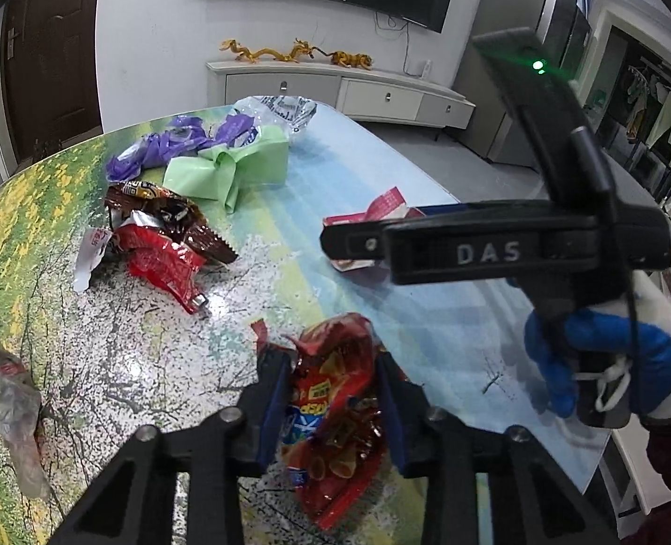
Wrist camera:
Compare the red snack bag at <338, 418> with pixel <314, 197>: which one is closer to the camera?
the red snack bag at <338, 418>

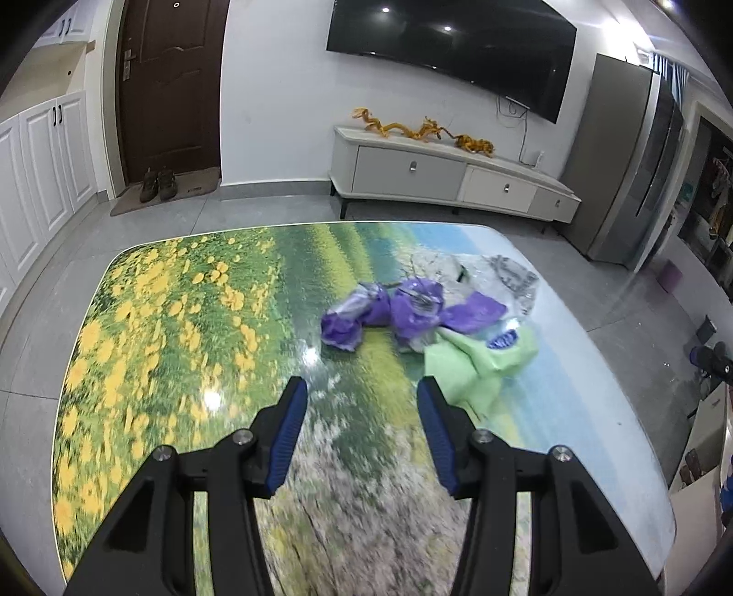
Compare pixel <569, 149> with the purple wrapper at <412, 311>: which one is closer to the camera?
the purple wrapper at <412, 311>

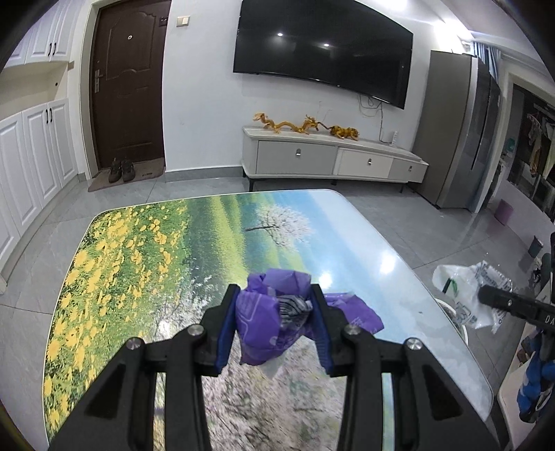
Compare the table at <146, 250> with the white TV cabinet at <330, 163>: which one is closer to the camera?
the table

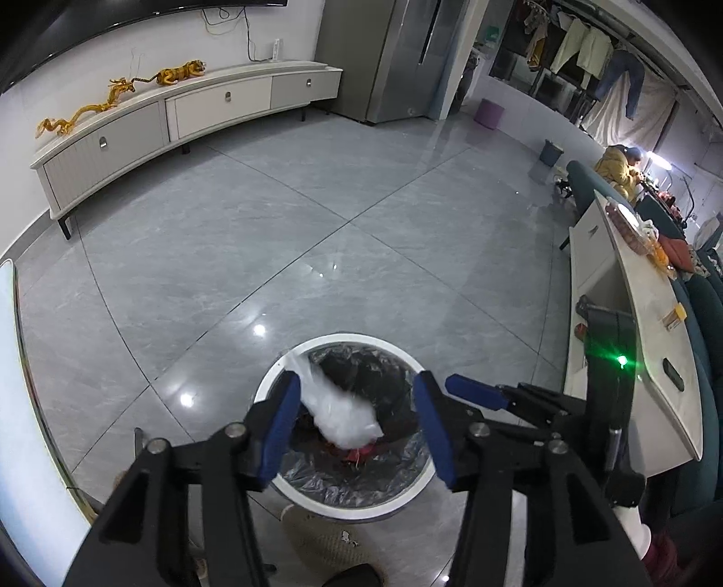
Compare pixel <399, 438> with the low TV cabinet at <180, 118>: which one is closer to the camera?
pixel <399, 438>

